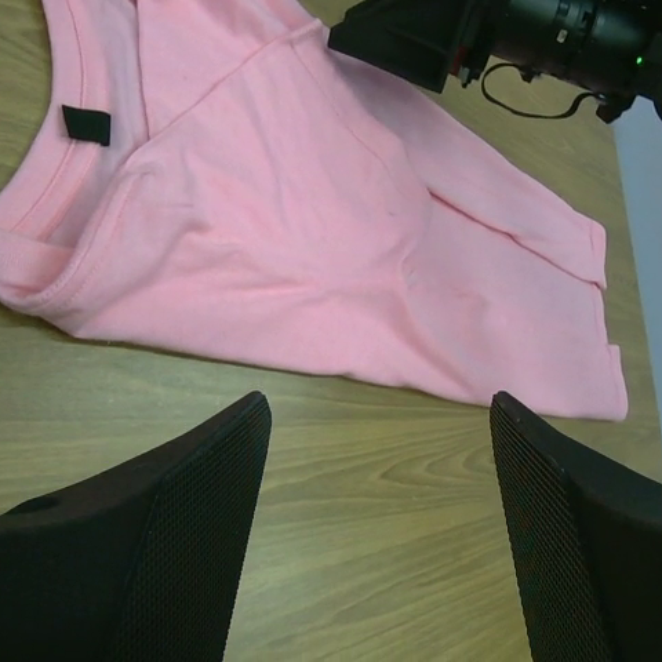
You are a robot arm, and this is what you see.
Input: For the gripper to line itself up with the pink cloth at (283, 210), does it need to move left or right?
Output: Left
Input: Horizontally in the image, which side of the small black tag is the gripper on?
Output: Right
